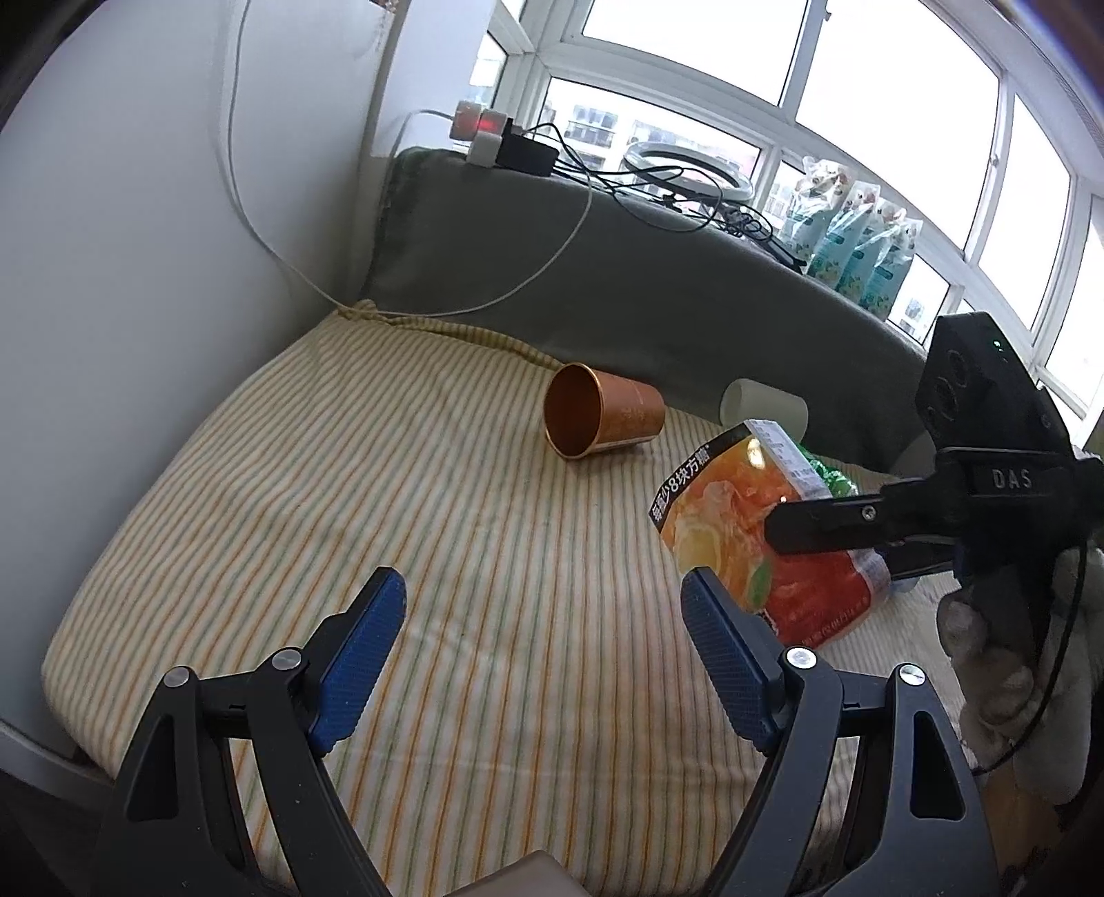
Can I get the width of the orange cup, in centimeters? Digits only. Answer: 6.1
depth from camera for the orange cup
(Unit: centimeters) Digits only. Answer: 30.5
Report the longest visible dimension of the orange cup. (Unit: centimeters) Digits only. Answer: 9.6
